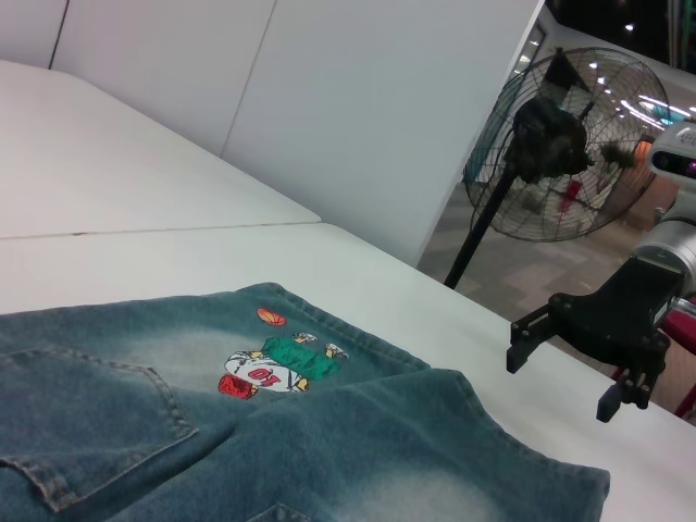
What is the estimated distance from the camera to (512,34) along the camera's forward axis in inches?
37.23

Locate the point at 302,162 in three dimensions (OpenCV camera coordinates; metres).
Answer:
(-0.063, -0.170, 1.102)

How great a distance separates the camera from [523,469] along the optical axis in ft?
1.652

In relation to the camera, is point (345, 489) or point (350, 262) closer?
point (345, 489)

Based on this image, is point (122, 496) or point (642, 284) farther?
point (642, 284)

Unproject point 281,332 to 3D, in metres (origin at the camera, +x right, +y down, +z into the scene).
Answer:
(-0.053, 0.060, 0.586)

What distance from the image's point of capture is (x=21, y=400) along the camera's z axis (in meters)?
0.359

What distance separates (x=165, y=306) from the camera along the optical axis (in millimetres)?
533

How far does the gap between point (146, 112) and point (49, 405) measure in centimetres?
93.9

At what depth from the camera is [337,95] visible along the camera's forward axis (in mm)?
1062

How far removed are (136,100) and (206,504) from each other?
3.384 ft

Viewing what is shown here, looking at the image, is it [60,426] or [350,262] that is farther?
[350,262]

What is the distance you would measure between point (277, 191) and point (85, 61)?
0.493m

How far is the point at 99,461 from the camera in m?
0.324

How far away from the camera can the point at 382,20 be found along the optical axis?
1.019 m

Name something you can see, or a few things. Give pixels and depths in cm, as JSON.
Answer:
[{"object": "standing fan", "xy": [566, 140], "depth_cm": 174.2}]

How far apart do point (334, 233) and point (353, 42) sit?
1.013ft

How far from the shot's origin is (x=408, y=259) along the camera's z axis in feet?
3.436
